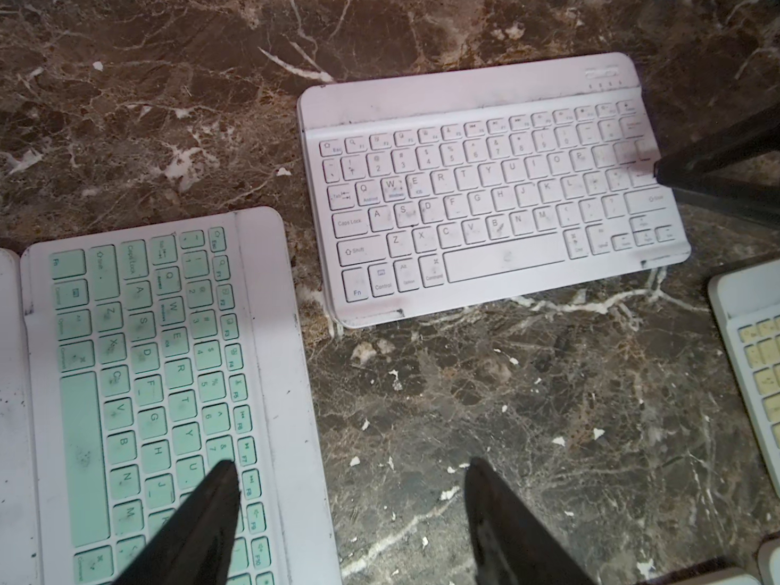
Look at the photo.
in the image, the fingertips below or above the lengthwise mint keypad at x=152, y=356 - Below.
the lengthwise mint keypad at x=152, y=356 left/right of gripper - Left.
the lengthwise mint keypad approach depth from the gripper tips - 10 cm.
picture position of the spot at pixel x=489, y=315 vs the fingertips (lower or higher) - Higher.
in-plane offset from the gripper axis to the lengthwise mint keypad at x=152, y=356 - Left: 11 cm, down: 4 cm.
